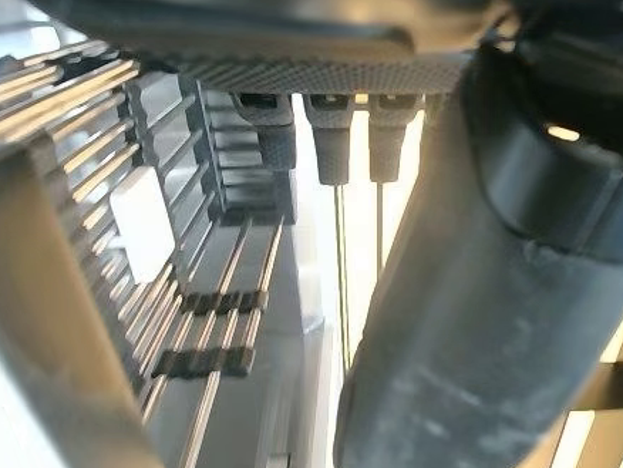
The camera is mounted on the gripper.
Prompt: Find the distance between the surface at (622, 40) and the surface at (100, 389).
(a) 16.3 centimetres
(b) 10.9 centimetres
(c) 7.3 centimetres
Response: (b) 10.9 centimetres

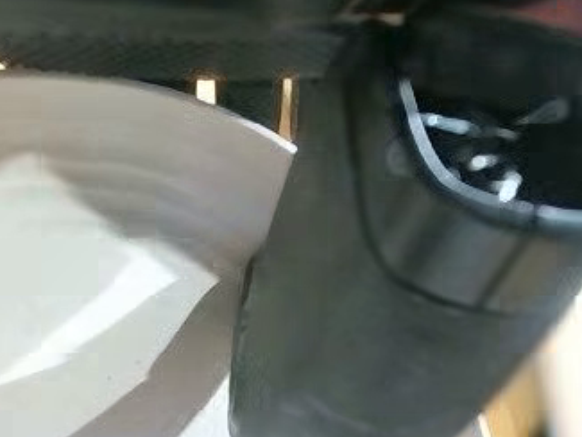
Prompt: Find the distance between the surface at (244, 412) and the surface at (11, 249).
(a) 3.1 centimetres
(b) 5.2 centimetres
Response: (b) 5.2 centimetres

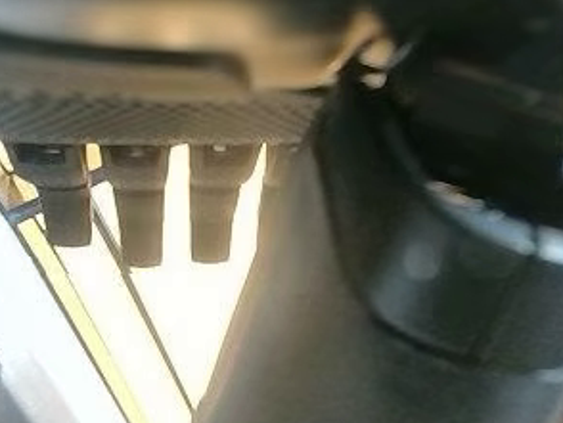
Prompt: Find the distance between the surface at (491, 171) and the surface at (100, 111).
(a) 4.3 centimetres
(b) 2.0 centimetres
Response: (a) 4.3 centimetres

